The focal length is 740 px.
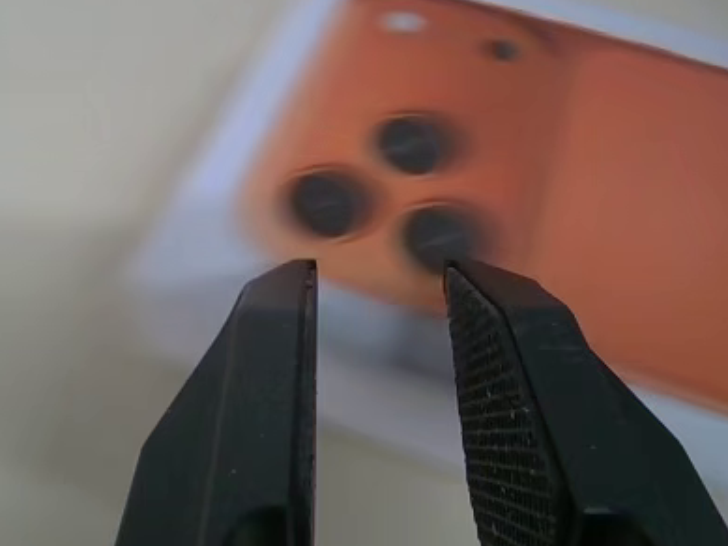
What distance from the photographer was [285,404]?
0.217 ft

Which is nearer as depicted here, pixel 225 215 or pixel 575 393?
pixel 575 393

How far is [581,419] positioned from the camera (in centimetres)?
6.6

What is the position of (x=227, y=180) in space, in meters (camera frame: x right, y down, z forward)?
(-0.022, -0.015, 0.118)

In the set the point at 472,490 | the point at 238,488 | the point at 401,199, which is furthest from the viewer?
the point at 401,199

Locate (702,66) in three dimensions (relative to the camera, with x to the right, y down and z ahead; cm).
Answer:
(6.2, -3.8, 13.5)

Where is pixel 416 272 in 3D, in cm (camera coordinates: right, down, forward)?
(0.8, 0.0, 11.1)

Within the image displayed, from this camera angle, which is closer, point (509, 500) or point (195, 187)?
point (509, 500)

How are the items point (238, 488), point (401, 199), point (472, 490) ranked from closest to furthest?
point (238, 488) → point (472, 490) → point (401, 199)

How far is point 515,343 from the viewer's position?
0.072 meters

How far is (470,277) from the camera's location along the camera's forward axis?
8.9 centimetres

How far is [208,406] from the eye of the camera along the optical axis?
6.8cm

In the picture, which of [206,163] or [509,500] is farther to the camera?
[206,163]

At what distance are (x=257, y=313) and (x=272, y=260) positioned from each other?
37mm

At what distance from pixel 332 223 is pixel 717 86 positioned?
0.075 meters

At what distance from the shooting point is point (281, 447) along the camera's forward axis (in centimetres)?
6.3

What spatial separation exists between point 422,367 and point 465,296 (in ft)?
0.059

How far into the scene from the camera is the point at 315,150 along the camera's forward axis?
120 mm

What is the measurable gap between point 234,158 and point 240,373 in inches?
2.27

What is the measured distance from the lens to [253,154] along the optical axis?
11.9 cm

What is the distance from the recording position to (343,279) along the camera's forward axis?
108 millimetres

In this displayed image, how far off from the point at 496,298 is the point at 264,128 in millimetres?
58

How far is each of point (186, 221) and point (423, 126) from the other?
4.3cm
